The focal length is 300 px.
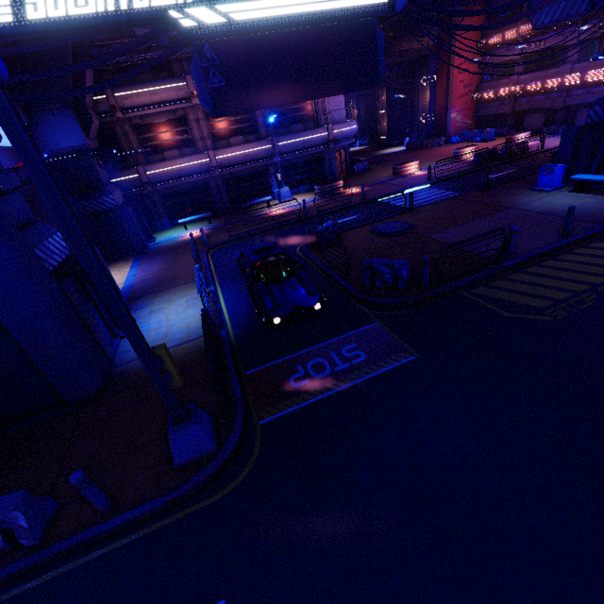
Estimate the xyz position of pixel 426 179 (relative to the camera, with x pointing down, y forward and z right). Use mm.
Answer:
(-9245, 22844, 9387)

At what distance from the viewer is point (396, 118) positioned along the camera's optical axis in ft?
140

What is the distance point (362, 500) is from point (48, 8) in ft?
24.8

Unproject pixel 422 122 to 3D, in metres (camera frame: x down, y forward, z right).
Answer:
(-22.60, 37.97, 15.13)

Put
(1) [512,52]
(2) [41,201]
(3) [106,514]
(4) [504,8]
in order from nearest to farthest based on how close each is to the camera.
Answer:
(3) [106,514]
(4) [504,8]
(2) [41,201]
(1) [512,52]

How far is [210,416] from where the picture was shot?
6.73m

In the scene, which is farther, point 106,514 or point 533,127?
point 533,127

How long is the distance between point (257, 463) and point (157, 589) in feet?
7.28

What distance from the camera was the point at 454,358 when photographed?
24.2 ft

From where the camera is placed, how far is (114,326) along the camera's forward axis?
35.1ft

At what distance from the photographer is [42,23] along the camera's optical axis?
3.12 m

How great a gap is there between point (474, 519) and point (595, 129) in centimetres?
1909

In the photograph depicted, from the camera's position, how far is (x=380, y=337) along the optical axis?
28.0 feet

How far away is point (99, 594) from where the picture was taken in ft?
15.1

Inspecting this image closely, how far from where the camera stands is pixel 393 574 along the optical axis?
419 centimetres

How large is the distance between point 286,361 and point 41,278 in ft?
20.6

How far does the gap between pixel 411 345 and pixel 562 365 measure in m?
3.14

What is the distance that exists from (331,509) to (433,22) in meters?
10.3

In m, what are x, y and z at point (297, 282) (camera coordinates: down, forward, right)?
(-0.62, 9.73, -0.14)

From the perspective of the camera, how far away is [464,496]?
483 centimetres

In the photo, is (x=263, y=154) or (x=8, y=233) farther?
(x=263, y=154)

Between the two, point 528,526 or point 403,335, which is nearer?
point 528,526

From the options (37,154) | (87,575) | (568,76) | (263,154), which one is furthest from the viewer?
(568,76)
